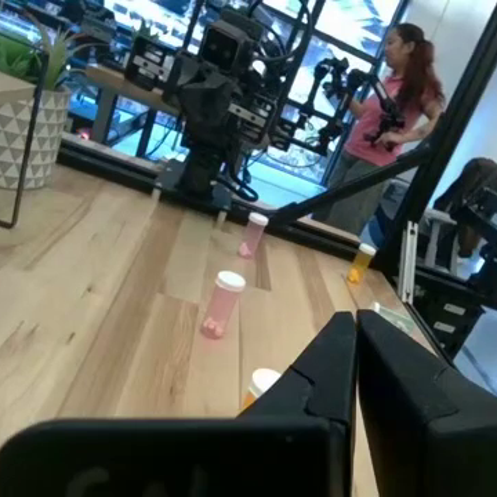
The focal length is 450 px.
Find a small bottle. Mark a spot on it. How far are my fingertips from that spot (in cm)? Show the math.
Where the fingertips would meet: at (354, 331), depth ≈ 11.0 cm
Small bottle: at (229, 280), depth ≈ 41.0 cm
Forward = object depth − fingertip depth = 41.0 − 11.0 = 30.0 cm
Right of the fingertips ≈ -8.6 cm
Down from the fingertips ≈ 0.7 cm
Total distance = √(forward² + right² + down²) = √(30.0² + (-8.6)² + 0.7²) = 31.2 cm
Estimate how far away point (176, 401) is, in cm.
33.4
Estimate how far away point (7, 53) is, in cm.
49.6
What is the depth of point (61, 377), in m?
0.31
